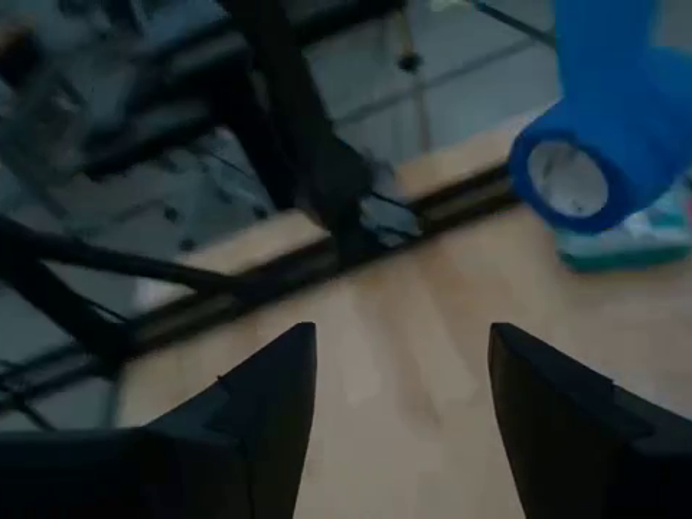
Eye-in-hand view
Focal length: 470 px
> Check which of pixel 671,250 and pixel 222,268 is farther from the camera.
Pixel 222,268.
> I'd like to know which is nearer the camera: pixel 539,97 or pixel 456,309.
Pixel 456,309.
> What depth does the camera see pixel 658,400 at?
39 cm.
